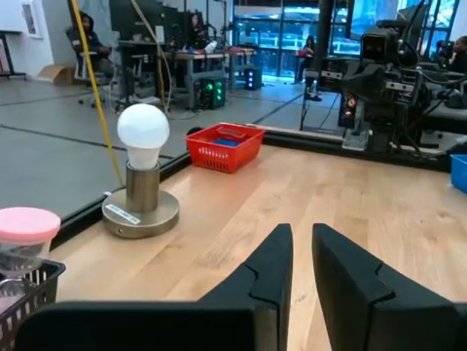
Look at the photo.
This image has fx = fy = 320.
the pink-lidded jar side relative to gripper (left/right)	left
gripper advance to level with the pink-lidded jar	96 millimetres
